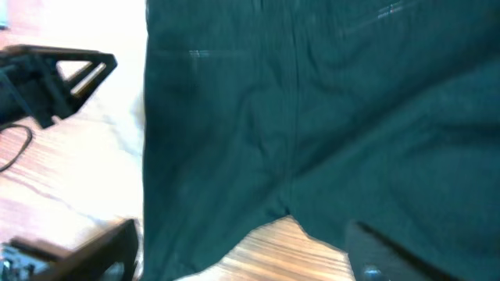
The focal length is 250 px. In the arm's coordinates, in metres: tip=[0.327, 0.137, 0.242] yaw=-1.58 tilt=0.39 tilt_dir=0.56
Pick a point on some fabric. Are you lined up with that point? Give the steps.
Fabric: at (322, 100)
Going straight down, the gripper lands at: (288, 149)
Offset right in the image ≈ 0.039 m
Offset up in the image ≈ 0.061 m
Image right, in the arm's axes = (cos(yaw), sin(yaw)) = (cos(-1.58), sin(-1.58)) = (-0.009, -1.000)
Image up, in the arm's axes = (-sin(yaw), cos(yaw)) = (1.000, -0.009)
Move = offset right × image right + offset up × image up = 0.039 × (-0.009, -1.000) + 0.061 × (1.000, -0.009) = (0.061, -0.040) m
Target = tip + move = (0.327, 0.137) + (0.061, -0.040) = (0.388, 0.097) m
Distance to move = √(0.061² + (-0.040)²) = 0.073 m
Lined up (within 0.02 m)? 0.073 ≥ 0.02, so no
